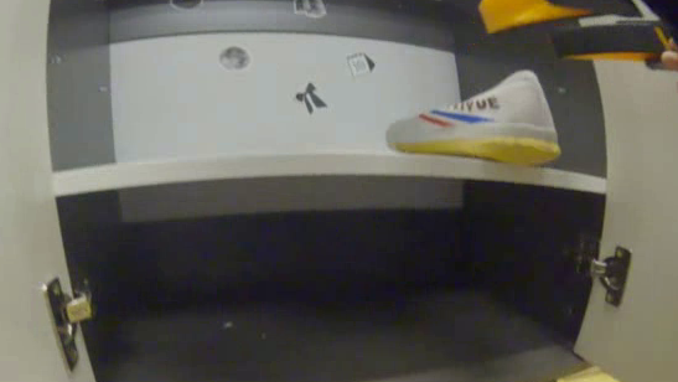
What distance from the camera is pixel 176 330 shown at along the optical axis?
1.343ft

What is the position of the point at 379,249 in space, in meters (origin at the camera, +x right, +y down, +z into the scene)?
(0.068, 0.106, 0.646)

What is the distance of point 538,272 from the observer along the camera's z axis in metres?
0.474

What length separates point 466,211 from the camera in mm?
659

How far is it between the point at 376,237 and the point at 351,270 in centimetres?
7.4

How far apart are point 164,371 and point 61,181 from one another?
0.237 metres

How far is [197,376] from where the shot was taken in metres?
0.311

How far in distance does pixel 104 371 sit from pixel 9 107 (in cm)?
30.1

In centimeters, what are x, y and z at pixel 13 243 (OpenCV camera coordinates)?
(-16.7, 2.0, 15.5)

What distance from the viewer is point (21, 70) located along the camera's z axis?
0.574ft

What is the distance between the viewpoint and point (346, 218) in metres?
0.624

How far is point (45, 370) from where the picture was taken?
0.516 feet

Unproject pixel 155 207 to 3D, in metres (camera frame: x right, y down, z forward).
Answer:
(-0.262, 0.019, 0.532)

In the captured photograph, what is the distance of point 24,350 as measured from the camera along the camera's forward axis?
0.142 m

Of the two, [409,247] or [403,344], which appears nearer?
[403,344]

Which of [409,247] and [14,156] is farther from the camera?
[409,247]

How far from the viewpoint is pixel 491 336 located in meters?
0.423

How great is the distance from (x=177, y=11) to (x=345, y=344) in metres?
0.532

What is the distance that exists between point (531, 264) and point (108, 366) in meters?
0.538

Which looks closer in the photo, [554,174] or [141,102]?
[554,174]

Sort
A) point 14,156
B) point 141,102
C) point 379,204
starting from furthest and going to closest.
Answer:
point 379,204 > point 141,102 > point 14,156

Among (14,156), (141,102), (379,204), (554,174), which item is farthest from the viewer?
(379,204)

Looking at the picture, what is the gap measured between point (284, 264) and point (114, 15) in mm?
493
